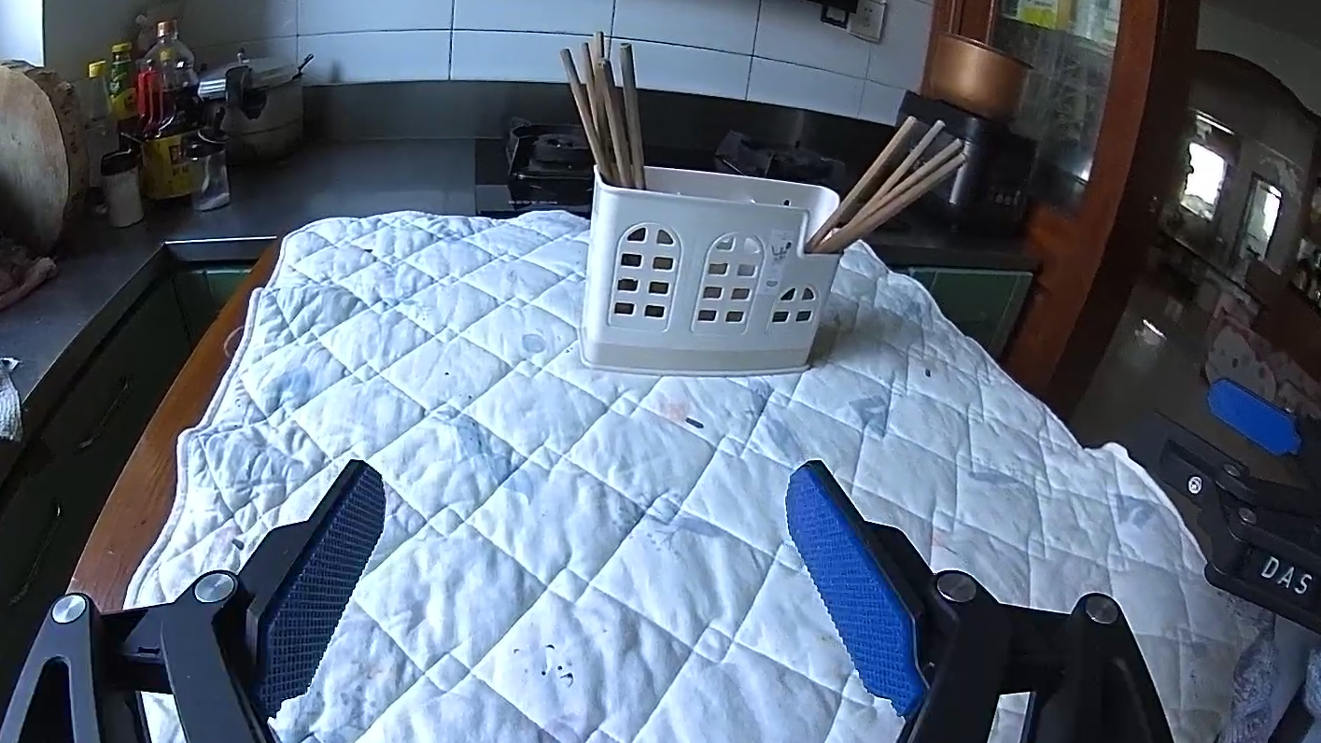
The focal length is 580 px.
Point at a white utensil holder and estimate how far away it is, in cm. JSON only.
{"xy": [700, 279], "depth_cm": 40.2}
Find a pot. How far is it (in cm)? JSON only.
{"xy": [976, 77], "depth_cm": 85.8}
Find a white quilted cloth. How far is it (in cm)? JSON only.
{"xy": [586, 688], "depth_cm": 21.7}
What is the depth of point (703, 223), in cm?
37.9
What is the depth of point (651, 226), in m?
0.381
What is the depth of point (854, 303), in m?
0.575
